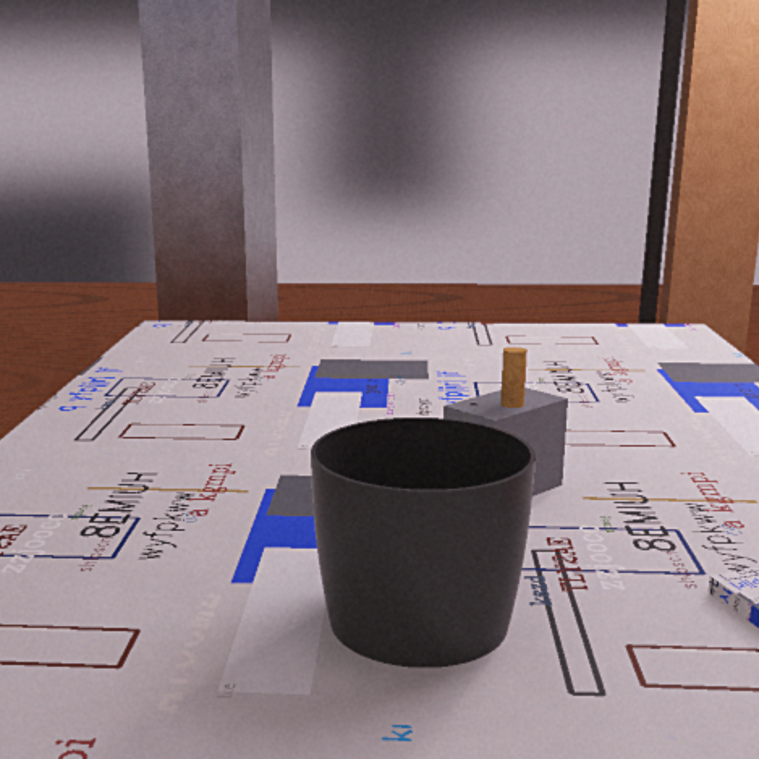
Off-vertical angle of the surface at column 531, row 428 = 0 degrees
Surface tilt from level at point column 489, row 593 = 83 degrees
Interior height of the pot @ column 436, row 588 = 100 millimeters
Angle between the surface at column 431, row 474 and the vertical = 3 degrees
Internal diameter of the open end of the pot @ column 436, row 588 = 122 millimeters
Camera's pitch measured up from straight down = 75 degrees
